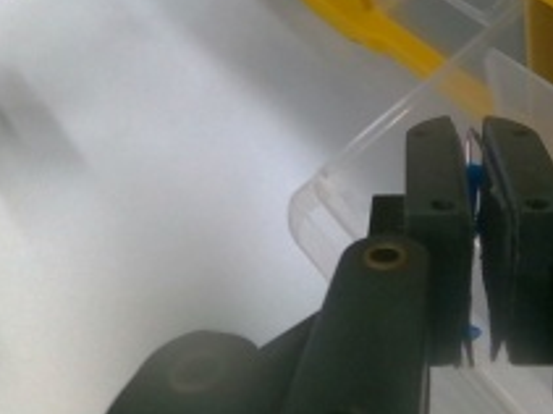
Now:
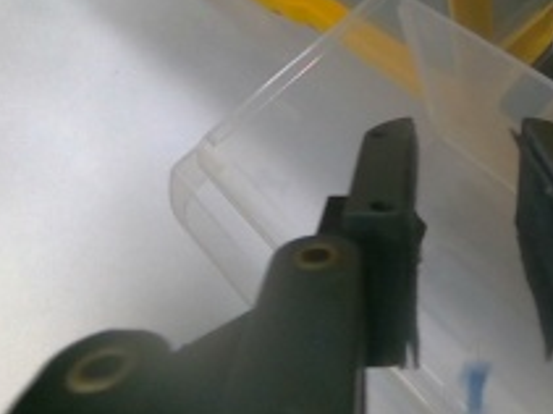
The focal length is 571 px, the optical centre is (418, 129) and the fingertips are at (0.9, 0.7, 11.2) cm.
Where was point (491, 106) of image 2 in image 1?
out of view
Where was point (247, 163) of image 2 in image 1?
[355, 192]
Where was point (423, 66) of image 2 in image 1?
[500, 105]
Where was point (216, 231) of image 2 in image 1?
[327, 250]
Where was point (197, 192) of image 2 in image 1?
[311, 215]
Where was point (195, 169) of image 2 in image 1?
[311, 196]
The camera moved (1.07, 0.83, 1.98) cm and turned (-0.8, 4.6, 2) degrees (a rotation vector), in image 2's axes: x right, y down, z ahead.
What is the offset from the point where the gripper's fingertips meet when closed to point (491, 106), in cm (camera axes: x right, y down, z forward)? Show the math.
In image 1: out of view, so can't triangulate
Depth by eye ~ 16.5 cm
Right of the camera = (x - centre x) * depth / focal length = (491 - 418) * 16.5 / 571 = 2.1 cm
Down from the camera = (y - centre y) * depth / focal length = (106 - 129) * 16.5 / 571 = -0.7 cm
From the fingertips = (right, down, depth) - fingertips = (2.1, -0.7, 16.5) - (0.9, 0.7, 11.2) = (1.2, -1.4, 5.3) cm
Between the fingers? no
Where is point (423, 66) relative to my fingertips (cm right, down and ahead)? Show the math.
In image 1: (500, 105)
Lens distortion: small
Corrected for the turn = (500, 105) rotated by (0.8, -4.6, -2) degrees = (453, 95)
Disparity in x = 453 - 423 = 30 px
Pixels from centre = 453 - 418 = 35 px
Depth = (focal length * move right - pixels from centre * move ahead) / disparity = (571 * 1.07 - 35 * 1.98) / 30 = (610.97 - 69.3) / 30 = 541.67 / 30 = 18.1 cm
Right of the camera = (x - centre x) * depth / focal length = (423 - 418) * 18.1 / 571 = 0.2 cm
Down from the camera = (y - centre y) * depth / focal length = (66 - 129) * 18.1 / 571 = -2.0 cm
From the fingertips = (right, down, depth) - fingertips = (0.2, -2.0, 18.1) - (0.9, 0.7, 11.2) = (-0.7, -2.7, 6.9) cm
Between the fingers? no
